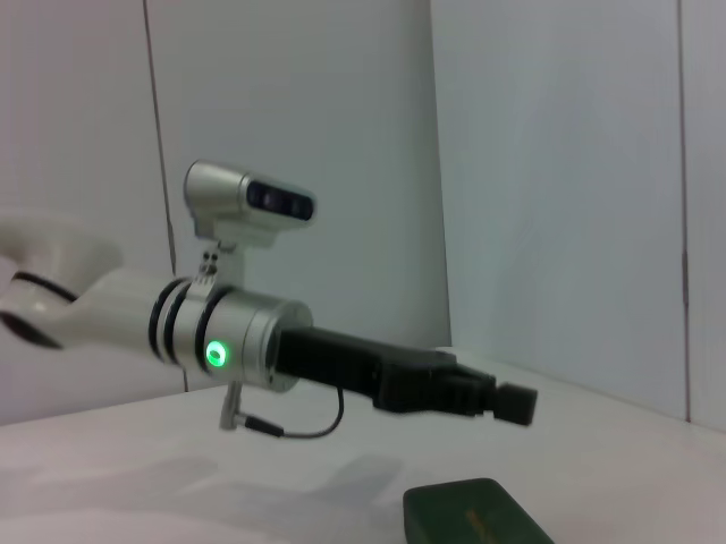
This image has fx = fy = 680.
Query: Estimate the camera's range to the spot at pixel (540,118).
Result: 77.9 centimeters or so.
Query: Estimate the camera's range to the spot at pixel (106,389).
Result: 80.3 centimeters or so.
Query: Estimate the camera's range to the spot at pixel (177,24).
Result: 78.5 centimeters or so.
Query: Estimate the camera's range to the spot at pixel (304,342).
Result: 40.9 centimeters or so.
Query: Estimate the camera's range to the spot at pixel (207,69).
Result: 80.8 centimeters or so.
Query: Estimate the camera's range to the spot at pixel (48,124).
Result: 73.7 centimeters or so.
